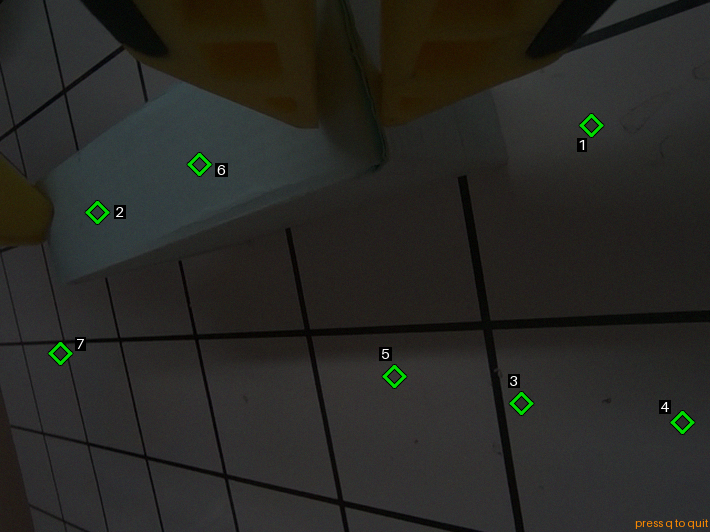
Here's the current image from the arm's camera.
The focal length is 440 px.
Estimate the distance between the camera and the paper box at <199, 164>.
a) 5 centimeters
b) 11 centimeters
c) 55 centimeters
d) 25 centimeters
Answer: b)
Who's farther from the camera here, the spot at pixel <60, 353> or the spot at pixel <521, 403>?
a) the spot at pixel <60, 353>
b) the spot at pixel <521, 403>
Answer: a)
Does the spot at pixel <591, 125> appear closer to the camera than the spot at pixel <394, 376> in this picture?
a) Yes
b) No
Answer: a)
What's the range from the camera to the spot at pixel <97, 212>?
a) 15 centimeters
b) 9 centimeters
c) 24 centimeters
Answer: a)
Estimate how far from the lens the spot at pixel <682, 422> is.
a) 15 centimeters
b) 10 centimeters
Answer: a)
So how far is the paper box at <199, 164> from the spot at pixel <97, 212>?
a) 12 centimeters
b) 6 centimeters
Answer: b)
